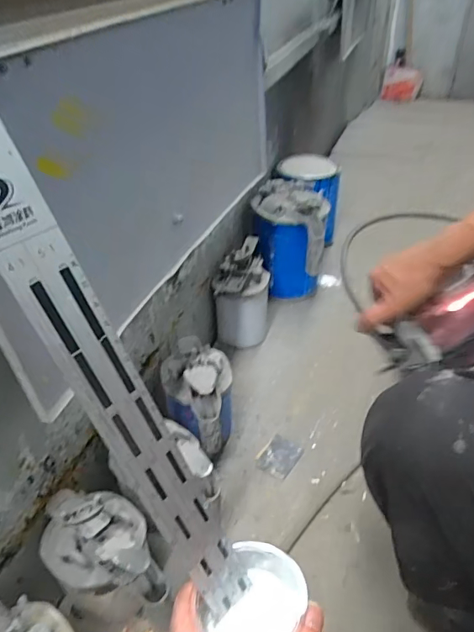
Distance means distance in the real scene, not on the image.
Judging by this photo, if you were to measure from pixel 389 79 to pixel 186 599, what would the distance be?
7.467ft

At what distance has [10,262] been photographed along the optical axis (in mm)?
203

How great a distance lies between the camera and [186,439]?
596 mm

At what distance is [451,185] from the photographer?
151.1 cm

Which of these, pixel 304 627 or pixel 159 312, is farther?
pixel 159 312

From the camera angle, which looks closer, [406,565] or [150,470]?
[150,470]

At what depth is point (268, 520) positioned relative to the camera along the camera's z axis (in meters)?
0.66

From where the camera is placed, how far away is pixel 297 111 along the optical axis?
125.6 centimetres

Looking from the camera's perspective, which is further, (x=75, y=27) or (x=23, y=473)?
(x=23, y=473)

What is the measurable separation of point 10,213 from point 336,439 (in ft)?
2.17

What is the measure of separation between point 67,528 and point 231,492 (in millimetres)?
268

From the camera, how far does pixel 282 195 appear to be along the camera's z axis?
3.337ft

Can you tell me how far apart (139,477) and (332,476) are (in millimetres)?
543

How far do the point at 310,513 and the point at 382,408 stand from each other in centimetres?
37.8

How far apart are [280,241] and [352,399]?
0.36 meters

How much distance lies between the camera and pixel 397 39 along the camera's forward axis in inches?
75.89

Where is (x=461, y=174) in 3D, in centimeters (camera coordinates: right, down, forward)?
(70.1, -42.0, 153.3)

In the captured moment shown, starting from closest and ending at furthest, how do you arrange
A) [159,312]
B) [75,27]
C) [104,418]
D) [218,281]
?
[104,418]
[75,27]
[159,312]
[218,281]

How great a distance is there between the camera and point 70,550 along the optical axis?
0.48 m

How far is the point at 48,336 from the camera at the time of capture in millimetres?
212

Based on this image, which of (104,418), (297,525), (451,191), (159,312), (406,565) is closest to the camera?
(104,418)

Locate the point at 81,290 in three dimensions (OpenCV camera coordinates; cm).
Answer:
(-7.0, -0.9, 22.1)

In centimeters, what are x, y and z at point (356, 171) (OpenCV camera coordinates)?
(36.7, -41.7, 151.1)
